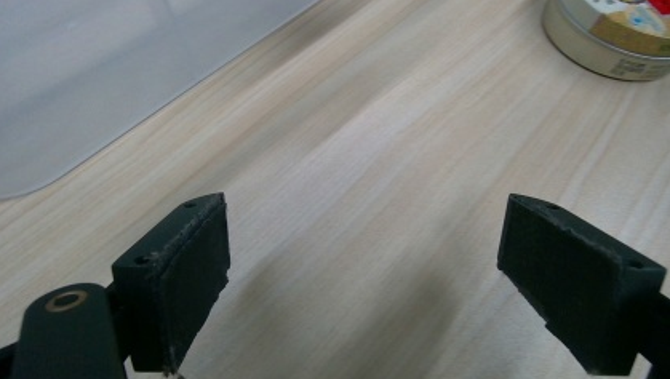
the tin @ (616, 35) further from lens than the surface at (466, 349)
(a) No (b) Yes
(b) Yes
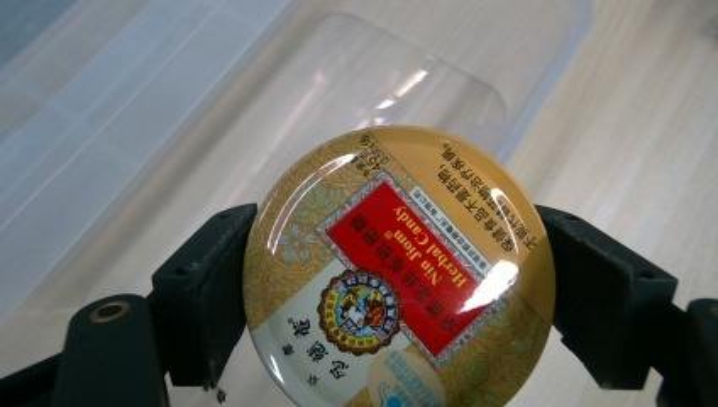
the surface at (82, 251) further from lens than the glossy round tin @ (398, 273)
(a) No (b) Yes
(b) Yes
